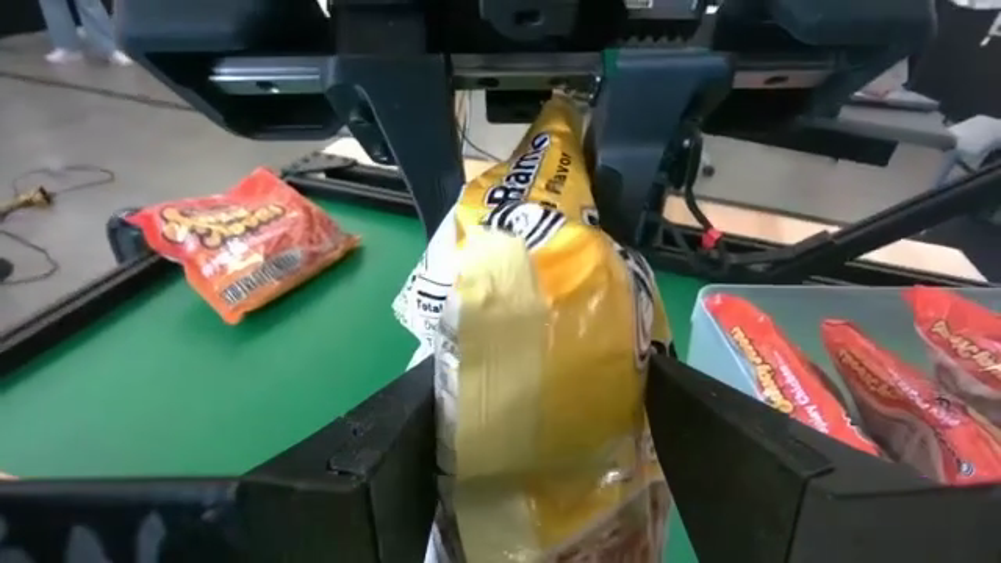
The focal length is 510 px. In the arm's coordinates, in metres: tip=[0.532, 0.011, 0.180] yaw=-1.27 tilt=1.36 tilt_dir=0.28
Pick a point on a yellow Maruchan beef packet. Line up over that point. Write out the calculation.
Yellow Maruchan beef packet: pixel (554, 321)
Where the gripper would land: (551, 374)
Offset right in the image ≈ -0.004 m
Offset up in the image ≈ -0.016 m (measured parallel to the ground, though from here the point appears above the landing spot)
Image right, in the arm's axes = (cos(yaw), sin(yaw)) = (cos(-1.27), sin(-1.27)) = (0.296, -0.955)
Image up, in the arm's axes = (-sin(yaw), cos(yaw)) = (0.955, 0.296)
Move = offset right × image right + offset up × image up = -0.004 × (0.296, -0.955) + (-0.016) × (0.955, 0.296) = (-0.016, -0.001) m
Goal = tip + move = (0.532, 0.011) + (-0.016, -0.001) = (0.516, 0.010) m
Length of the move = √((-0.016)² + (-0.001)²) = 0.016 m
Lined up before the move (within 0.02 m)? 0.016 < 0.02, so yes
